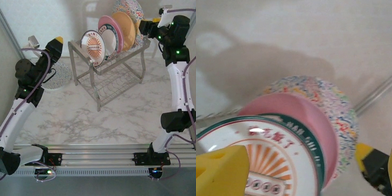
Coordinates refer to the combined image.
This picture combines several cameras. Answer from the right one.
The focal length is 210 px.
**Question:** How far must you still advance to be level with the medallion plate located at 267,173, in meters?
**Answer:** That'd be 0.110 meters.

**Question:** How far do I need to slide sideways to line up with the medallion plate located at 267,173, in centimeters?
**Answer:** It comes to 6.6 centimeters to the left.

